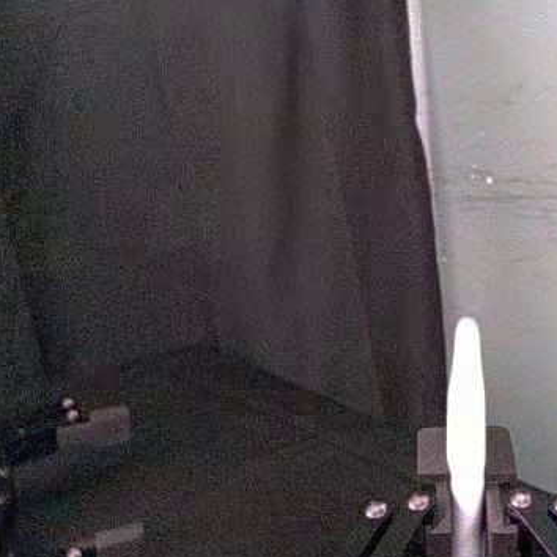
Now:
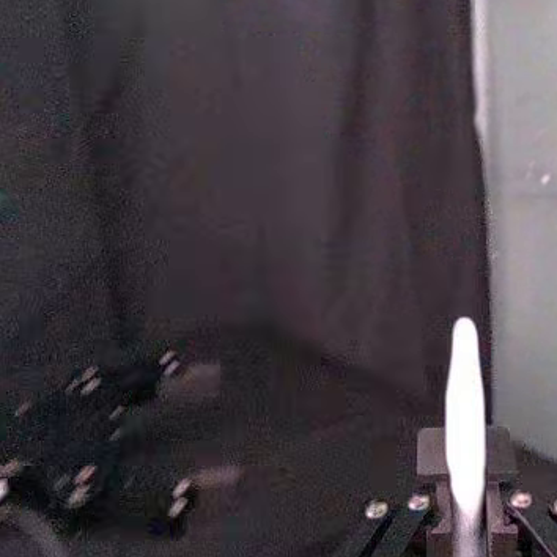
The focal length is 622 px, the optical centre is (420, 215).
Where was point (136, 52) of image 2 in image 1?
[46, 66]
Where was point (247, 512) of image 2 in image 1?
out of view
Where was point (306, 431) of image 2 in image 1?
[240, 463]
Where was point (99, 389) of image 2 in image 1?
out of view
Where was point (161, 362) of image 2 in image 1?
[61, 409]
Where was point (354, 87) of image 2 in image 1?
[287, 94]
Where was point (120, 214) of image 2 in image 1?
[38, 240]
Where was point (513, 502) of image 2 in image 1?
on the gripper
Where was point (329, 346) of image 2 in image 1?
[275, 364]
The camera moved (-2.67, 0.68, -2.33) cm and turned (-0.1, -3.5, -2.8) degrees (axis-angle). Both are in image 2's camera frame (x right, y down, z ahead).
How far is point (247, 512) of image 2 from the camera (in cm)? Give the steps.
In image 1: out of view, so can't triangulate
Estimated depth ≈ 42.6 cm
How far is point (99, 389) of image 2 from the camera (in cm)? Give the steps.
In image 1: out of view, so can't triangulate
Estimated depth ≈ 32.9 cm
